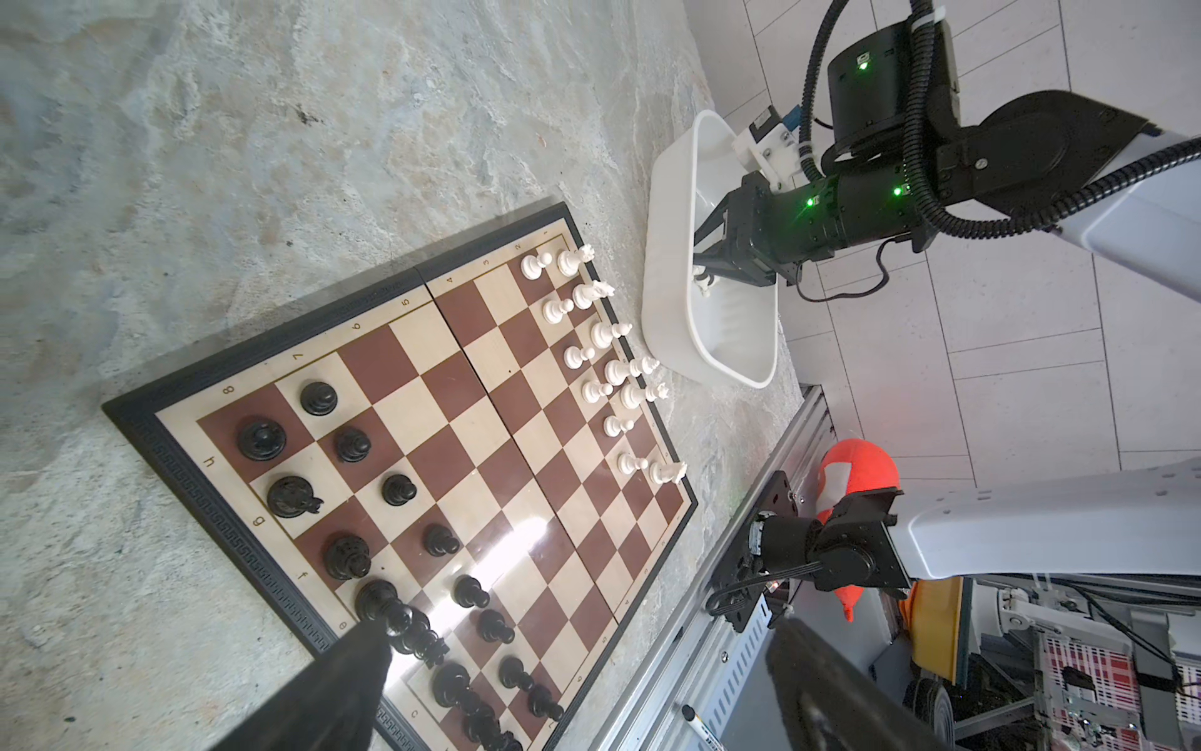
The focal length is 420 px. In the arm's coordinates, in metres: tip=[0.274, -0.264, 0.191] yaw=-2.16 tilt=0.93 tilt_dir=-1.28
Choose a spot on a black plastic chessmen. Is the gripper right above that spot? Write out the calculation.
Black plastic chessmen: pixel (260, 439)
Where the gripper would land: (363, 560)
Error right in the picture ≈ -0.051 m
Error up in the picture ≈ 0.054 m
Picture right, in the arm's axes = (cos(yaw), sin(yaw)) = (cos(-2.16), sin(-2.16)) = (-0.556, -0.831)
Picture up, in the arm's axes = (-sin(yaw), cos(yaw)) = (0.831, -0.556)
Move = error right × picture right + error up × picture up = -0.051 × (-0.556, -0.831) + 0.054 × (0.831, -0.556) = (0.073, 0.012) m
New position = tip + move = (0.274, -0.264) + (0.073, 0.012) = (0.347, -0.252) m
Distance to move = √(0.073² + 0.012²) = 0.074 m
Lined up (within 0.02 m)? 0.074 ≥ 0.02, so no
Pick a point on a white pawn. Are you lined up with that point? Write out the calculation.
White pawn: pixel (535, 261)
Where the gripper would land: (363, 560)
Error right in the picture ≈ 0.092 m
Error up in the picture ≈ 0.182 m
Picture right, in the arm's axes = (cos(yaw), sin(yaw)) = (cos(-2.16), sin(-2.16)) = (-0.556, -0.831)
Picture up, in the arm's axes = (-sin(yaw), cos(yaw)) = (0.831, -0.556)
Move = error right × picture right + error up × picture up = 0.092 × (-0.556, -0.831) + 0.182 × (0.831, -0.556) = (0.100, -0.178) m
New position = tip + move = (0.274, -0.264) + (0.100, -0.178) = (0.374, -0.442) m
Distance to move = √(0.100² + (-0.178)²) = 0.204 m
Lined up (within 0.02 m)? 0.204 ≥ 0.02, so no
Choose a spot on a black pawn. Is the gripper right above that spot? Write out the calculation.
Black pawn: pixel (319, 397)
Where the gripper would land: (363, 560)
Error right in the picture ≈ -0.029 m
Error up in the picture ≈ 0.074 m
Picture right, in the arm's axes = (cos(yaw), sin(yaw)) = (cos(-2.16), sin(-2.16)) = (-0.556, -0.831)
Picture up, in the arm's axes = (-sin(yaw), cos(yaw)) = (0.831, -0.556)
Move = error right × picture right + error up × picture up = -0.029 × (-0.556, -0.831) + 0.074 × (0.831, -0.556) = (0.078, -0.017) m
New position = tip + move = (0.274, -0.264) + (0.078, -0.017) = (0.352, -0.281) m
Distance to move = √(0.078² + (-0.017)²) = 0.080 m
Lined up (within 0.02 m)? 0.080 ≥ 0.02, so no
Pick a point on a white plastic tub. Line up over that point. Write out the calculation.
White plastic tub: pixel (719, 340)
Where the gripper would land: (363, 560)
Error right in the picture ≈ 0.369 m
Error up in the picture ≈ 0.193 m
Picture right, in the arm's axes = (cos(yaw), sin(yaw)) = (cos(-2.16), sin(-2.16)) = (-0.556, -0.831)
Picture up, in the arm's axes = (-sin(yaw), cos(yaw)) = (0.831, -0.556)
Move = error right × picture right + error up × picture up = 0.369 × (-0.556, -0.831) + 0.193 × (0.831, -0.556) = (-0.045, -0.414) m
New position = tip + move = (0.274, -0.264) + (-0.045, -0.414) = (0.229, -0.678) m
Distance to move = √((-0.045)² + (-0.414)²) = 0.416 m
Lined up to begin with (within 0.02 m)? 0.416 ≥ 0.02, so no
